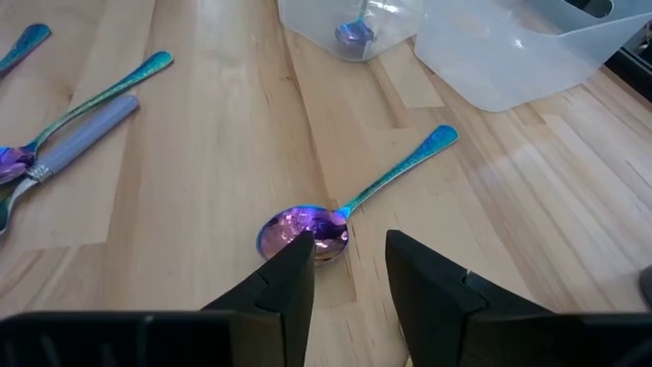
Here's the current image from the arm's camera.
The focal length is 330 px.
- quick one: gripper goes right, does it move away from the iridescent spoon seen at column 311, row 218?
- yes
- Moving the iridescent spoon seen at column 311, row 218 horizontally to reach the teal spoon seen at column 37, row 32: right or left?
- left
- Answer up or down. In the frame, which way is the iridescent spoon seen at column 311, row 218 from the teal spoon seen at column 37, row 32?
- down
- Does the iridescent spoon seen at column 311, row 218 have to move farther from or closer to the camera to get to the teal spoon seen at column 37, row 32?
- farther
